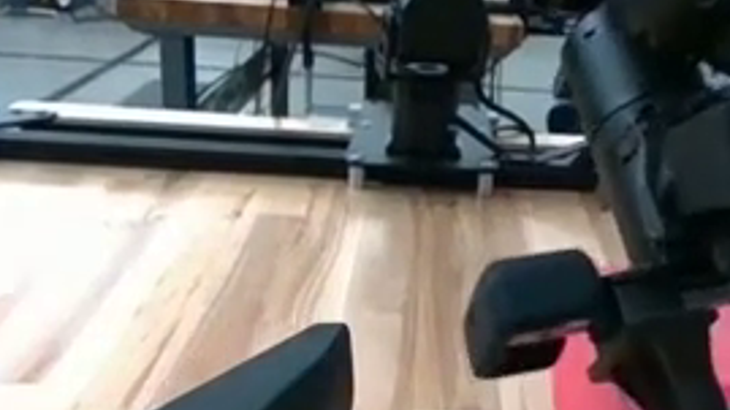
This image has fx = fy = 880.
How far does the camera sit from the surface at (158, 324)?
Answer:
Roughly 523 millimetres
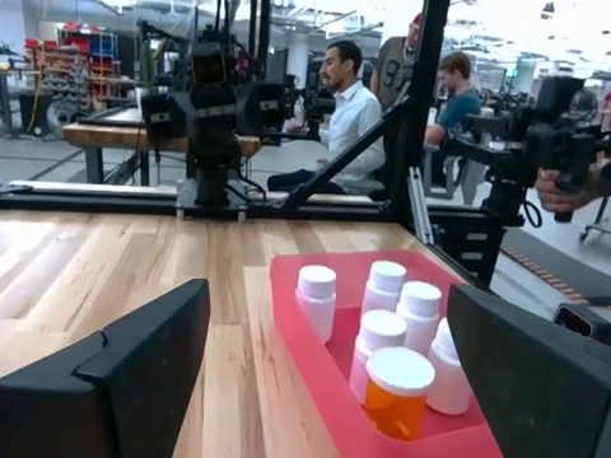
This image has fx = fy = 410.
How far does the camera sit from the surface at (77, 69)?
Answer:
Roughly 4030 millimetres
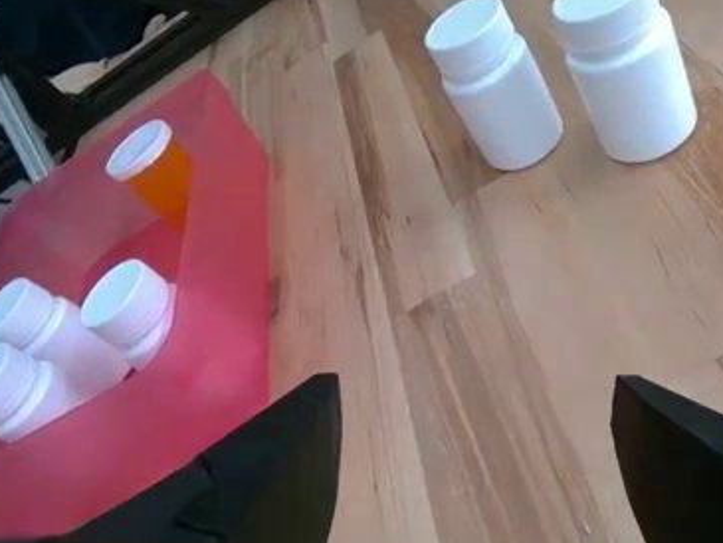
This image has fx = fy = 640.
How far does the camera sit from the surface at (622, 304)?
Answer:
Roughly 221 millimetres
